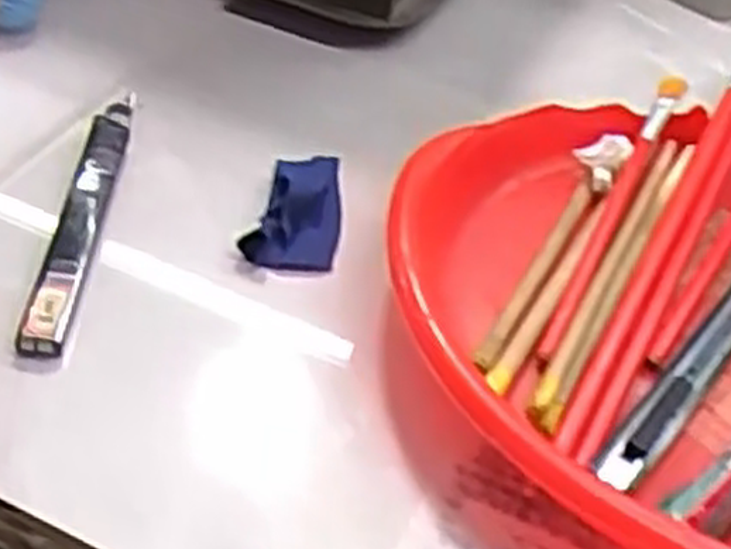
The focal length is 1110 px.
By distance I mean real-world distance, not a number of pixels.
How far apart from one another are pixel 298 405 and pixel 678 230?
163 mm

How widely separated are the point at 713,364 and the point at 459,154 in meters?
0.120

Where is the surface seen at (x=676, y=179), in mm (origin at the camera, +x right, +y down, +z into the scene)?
(119, -36, 432)

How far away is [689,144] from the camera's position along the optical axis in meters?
0.458

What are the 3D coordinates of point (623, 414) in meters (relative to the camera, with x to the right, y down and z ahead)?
(0.080, 0.043, 0.347)

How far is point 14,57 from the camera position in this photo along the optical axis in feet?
1.532

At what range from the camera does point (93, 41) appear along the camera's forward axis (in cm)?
49.3

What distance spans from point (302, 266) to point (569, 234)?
98mm

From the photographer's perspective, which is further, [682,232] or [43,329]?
[682,232]

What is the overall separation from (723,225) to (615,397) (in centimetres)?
10.6

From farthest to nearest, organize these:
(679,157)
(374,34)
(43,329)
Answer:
1. (374,34)
2. (679,157)
3. (43,329)

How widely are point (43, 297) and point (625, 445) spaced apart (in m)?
0.191

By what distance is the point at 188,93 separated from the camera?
47.4 cm

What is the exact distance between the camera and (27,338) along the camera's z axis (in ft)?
1.139

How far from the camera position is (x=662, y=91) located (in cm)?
46.1

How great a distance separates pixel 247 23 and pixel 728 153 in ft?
0.738

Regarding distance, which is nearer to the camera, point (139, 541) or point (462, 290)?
point (139, 541)

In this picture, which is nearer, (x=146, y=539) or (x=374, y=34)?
(x=146, y=539)

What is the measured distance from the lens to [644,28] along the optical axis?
1.886 ft

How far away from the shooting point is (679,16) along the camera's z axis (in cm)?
57.3

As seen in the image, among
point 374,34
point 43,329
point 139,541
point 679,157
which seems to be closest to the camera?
point 139,541

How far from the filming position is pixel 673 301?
38.6 cm

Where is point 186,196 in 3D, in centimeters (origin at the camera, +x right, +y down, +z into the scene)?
(-6.8, -3.0, 42.0)
